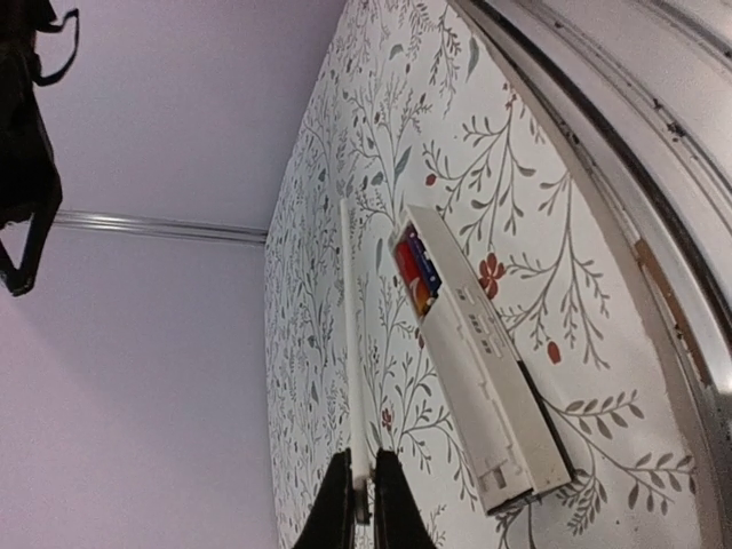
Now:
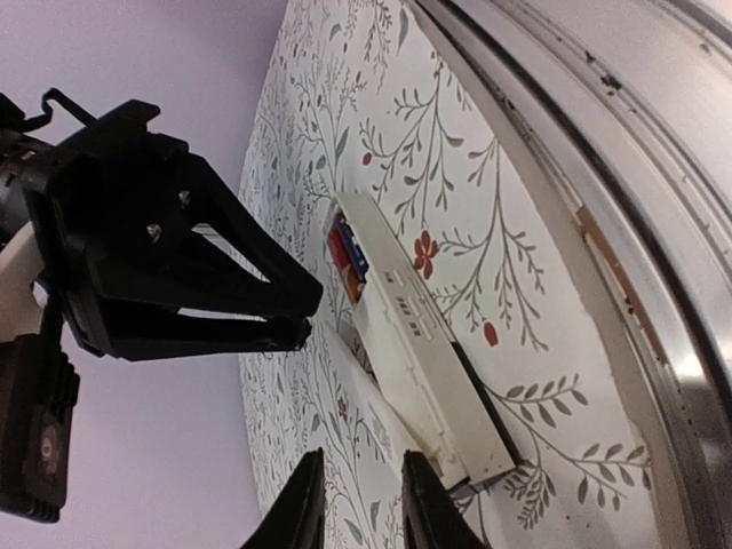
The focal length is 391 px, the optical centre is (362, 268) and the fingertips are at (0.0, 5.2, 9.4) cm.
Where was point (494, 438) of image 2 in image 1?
[553, 450]
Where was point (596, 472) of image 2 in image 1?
[647, 479]
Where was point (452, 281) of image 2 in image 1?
[517, 302]
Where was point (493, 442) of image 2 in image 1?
[553, 453]
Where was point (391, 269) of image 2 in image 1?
[463, 286]
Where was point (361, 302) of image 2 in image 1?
[430, 316]
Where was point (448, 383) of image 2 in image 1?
[516, 399]
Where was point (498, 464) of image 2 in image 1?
[557, 476]
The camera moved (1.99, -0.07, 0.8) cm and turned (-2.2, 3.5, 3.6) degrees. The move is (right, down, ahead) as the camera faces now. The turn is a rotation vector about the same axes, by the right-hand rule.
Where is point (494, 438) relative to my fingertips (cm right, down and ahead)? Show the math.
In image 1: (553, 450)
Lens distortion: too large to triangulate
Depth ≈ 11.1 cm
Right of the camera ≈ 4.2 cm
Down from the camera ≈ 5.4 cm
Offset = (right, down, depth) - fingertips = (4.2, 5.4, 11.1) - (0.0, 5.2, 9.4) = (4.2, 0.2, 1.7) cm
Between the fingers? maybe
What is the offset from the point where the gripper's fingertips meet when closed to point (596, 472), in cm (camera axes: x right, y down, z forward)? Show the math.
In image 1: (647, 479)
Lens distortion: too large to triangulate
Depth ≈ 8.2 cm
Right of the camera ≈ 6.2 cm
Down from the camera ≈ 5.4 cm
Offset = (right, down, depth) - fingertips = (6.2, 5.4, 8.2) - (0.0, 5.2, 9.4) = (6.2, 0.2, -1.2) cm
Between the fingers? no
